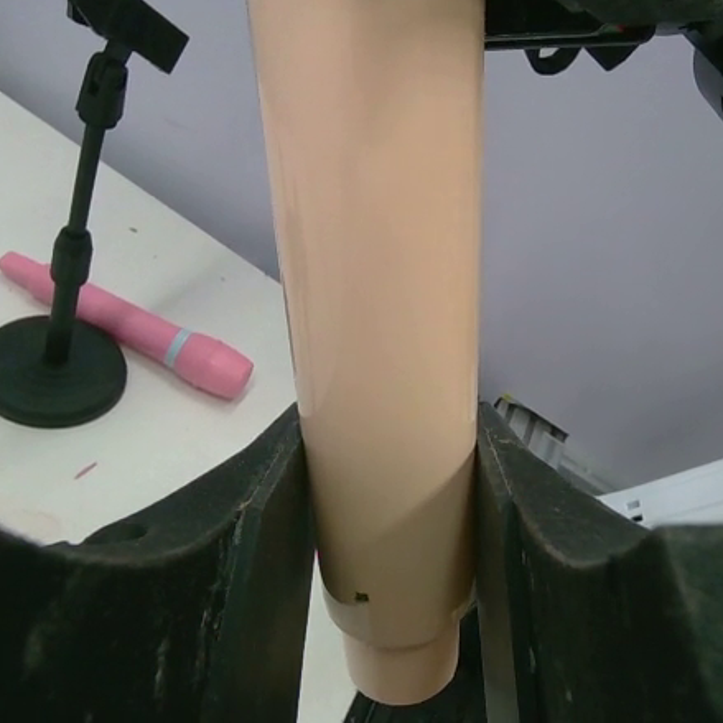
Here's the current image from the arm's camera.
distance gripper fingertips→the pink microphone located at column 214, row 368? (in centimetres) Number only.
44.9

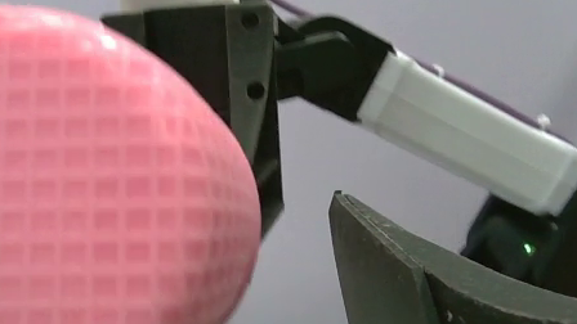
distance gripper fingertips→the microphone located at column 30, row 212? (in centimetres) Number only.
8.8

